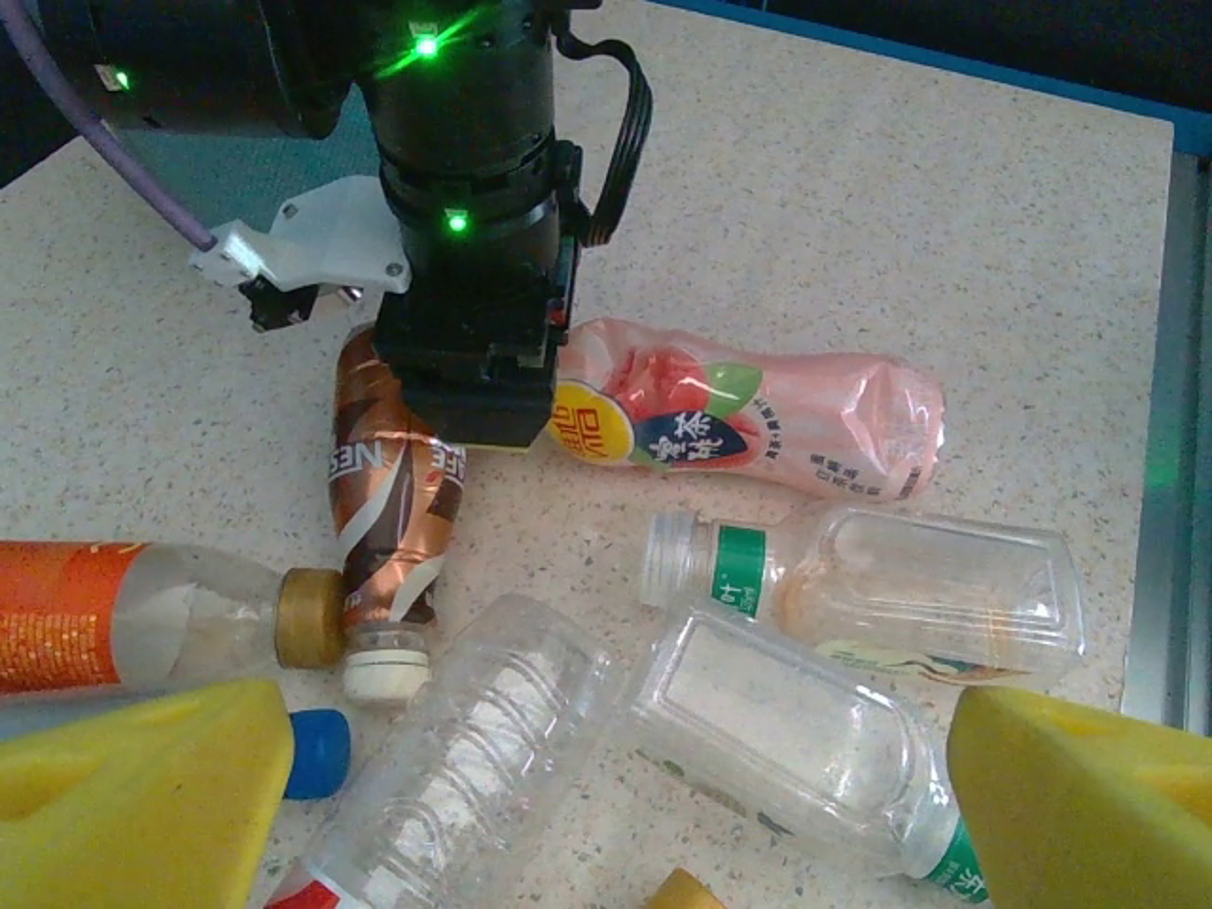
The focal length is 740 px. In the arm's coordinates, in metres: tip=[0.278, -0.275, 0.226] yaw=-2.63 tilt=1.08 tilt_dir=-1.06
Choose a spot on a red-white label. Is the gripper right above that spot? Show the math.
Red-white label: at (61, 588)
Where the gripper would land: (613, 881)
Offset right in the picture ≈ -0.203 m
Offset up in the picture ≈ 0.085 m
Picture right, in the arm's axes = (cos(yaw), sin(yaw)) = (cos(-2.63), sin(-2.63)) = (-0.872, -0.490)
Picture up, in the arm's axes = (-sin(yaw), cos(yaw)) = (0.490, -0.872)
Move = offset right × picture right + offset up × picture up = -0.203 × (-0.872, -0.490) + 0.085 × (0.490, -0.872) = (0.219, 0.025) m
Target = tip + move = (0.278, -0.275) + (0.219, 0.025) = (0.497, -0.250) m
Length of the move = √(0.219² + 0.025²) = 0.220 m
Lined up (within 0.02 m)? 0.220 ≥ 0.02, so no
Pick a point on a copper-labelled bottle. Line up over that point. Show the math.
Copper-labelled bottle: at (392, 474)
Where the gripper would land: (613, 881)
Offset right in the picture ≈ -0.090 m
Offset up in the picture ≈ 0.139 m
Picture right, in the arm's axes = (cos(yaw), sin(yaw)) = (cos(-2.63), sin(-2.63)) = (-0.872, -0.490)
Picture up, in the arm's axes = (-sin(yaw), cos(yaw)) = (0.490, -0.872)
Move = offset right × picture right + offset up × picture up = -0.090 × (-0.872, -0.490) + 0.139 × (0.490, -0.872) = (0.147, -0.077) m
Target = tip + move = (0.278, -0.275) + (0.147, -0.077) = (0.425, -0.352) m
Length of the move = √(0.147² + (-0.077)²) = 0.166 m
Already lined up (within 0.02 m)? 0.166 ≥ 0.02, so no
